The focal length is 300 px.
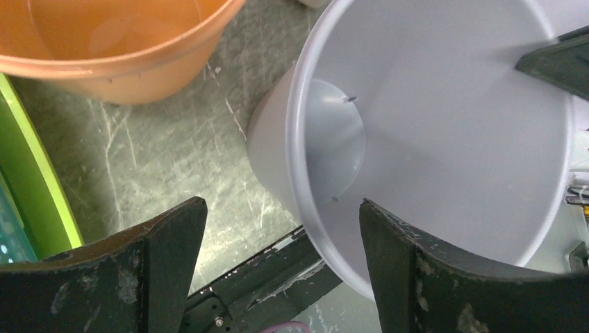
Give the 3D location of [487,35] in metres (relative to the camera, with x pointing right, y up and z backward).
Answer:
(0.160, 0.110, -0.245)

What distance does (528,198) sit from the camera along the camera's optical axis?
0.837 feet

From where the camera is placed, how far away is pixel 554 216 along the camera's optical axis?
0.798ft

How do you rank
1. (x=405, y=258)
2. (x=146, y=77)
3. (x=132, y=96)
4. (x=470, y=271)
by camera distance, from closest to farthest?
(x=470, y=271) → (x=405, y=258) → (x=146, y=77) → (x=132, y=96)

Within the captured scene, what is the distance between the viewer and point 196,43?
0.561 ft

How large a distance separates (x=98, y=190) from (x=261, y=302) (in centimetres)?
26.7

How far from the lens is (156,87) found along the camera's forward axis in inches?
10.85

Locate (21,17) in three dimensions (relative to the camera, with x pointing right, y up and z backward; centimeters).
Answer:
(-29.0, 16.0, -31.6)

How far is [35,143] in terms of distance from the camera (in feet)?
0.898

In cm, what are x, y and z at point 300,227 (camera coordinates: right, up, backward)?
(1.0, -9.1, -46.0)

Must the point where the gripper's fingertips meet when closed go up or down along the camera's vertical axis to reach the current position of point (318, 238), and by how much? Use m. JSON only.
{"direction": "down", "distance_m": 0.023}

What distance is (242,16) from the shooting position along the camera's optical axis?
41.1cm

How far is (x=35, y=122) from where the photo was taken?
337 millimetres

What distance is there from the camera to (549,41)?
0.228 metres

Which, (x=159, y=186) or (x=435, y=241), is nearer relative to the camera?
(x=435, y=241)

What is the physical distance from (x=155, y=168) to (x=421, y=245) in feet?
1.207

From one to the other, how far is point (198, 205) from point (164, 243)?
0.036 metres

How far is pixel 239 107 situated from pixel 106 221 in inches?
8.77

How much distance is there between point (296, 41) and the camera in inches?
17.38

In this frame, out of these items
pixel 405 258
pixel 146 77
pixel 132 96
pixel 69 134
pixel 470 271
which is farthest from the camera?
pixel 69 134

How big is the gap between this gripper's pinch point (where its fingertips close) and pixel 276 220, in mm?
304

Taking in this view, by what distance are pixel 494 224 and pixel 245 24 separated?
38.1 centimetres

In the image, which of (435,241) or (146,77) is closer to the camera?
(435,241)

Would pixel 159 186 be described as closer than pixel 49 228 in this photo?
No

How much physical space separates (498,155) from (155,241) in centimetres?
30.1

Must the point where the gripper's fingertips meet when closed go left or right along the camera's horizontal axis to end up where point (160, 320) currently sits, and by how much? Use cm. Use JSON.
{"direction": "left", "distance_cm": 3.9}

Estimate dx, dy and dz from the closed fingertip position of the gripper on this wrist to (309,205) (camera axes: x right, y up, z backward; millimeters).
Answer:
(15, -4, -22)
